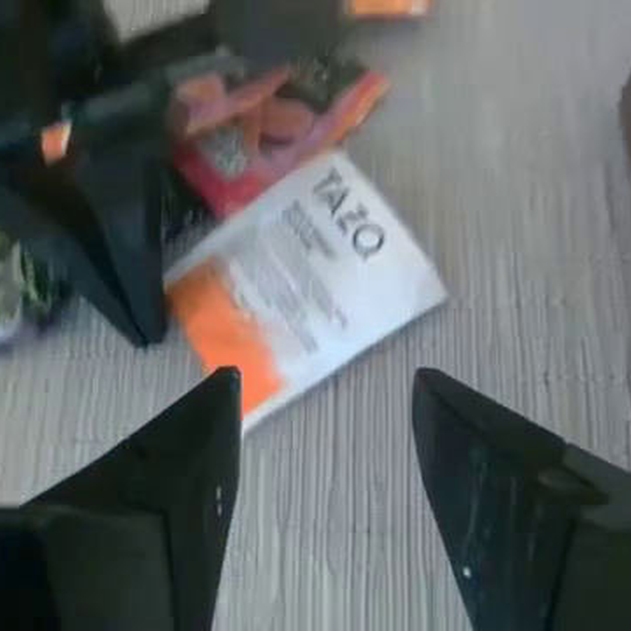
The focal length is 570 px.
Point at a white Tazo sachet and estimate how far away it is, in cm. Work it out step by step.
Location: (309, 277)
Edges: (197, 350), (397, 218)
Span in pixels = √((397 - 197)² + (350 - 218)²) = 240 px
Physical span ≈ 8.2 cm
Depth = focal length × physical span / span in pixels = 570 × 8.2 / 240 = 19.5 cm
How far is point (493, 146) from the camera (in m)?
0.187
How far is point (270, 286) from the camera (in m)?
0.196
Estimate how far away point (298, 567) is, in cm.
17.0
